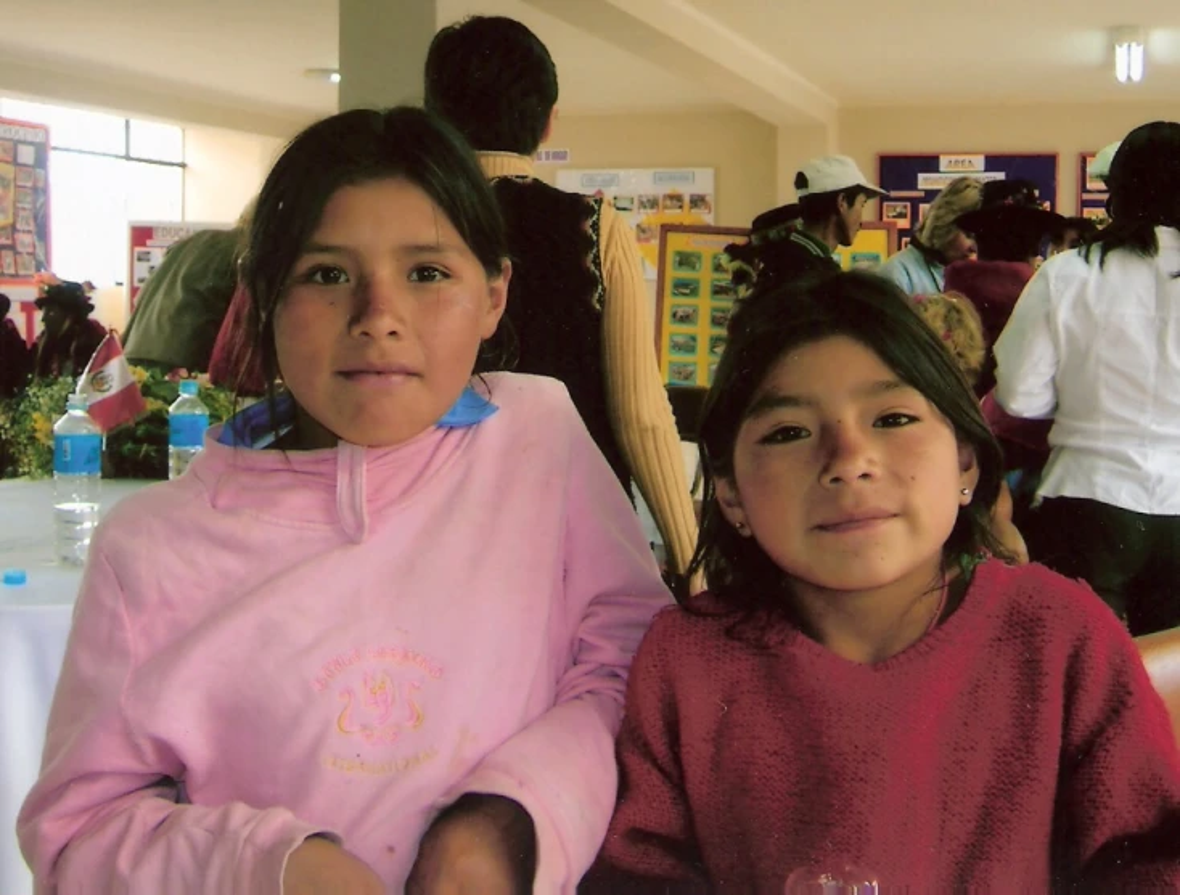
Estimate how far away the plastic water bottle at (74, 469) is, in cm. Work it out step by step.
Edge pixels: (78, 394), (78, 566)
True size ~ 29.2 cm
Size in the image = 566 - 394 = 172 px
Focal length ~ 1250 px
Distance = focal length * true size / size in the image = 1250 * 29.2 / 172 = 212.2 cm
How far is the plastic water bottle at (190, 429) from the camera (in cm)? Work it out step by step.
Edge pixels: (182, 379), (182, 473)
True size ~ 17.2 cm
Size in the image = 473 - 379 = 94 px
Distance = focal length * true size / size in the image = 1250 * 17.2 / 94 = 228.7 cm
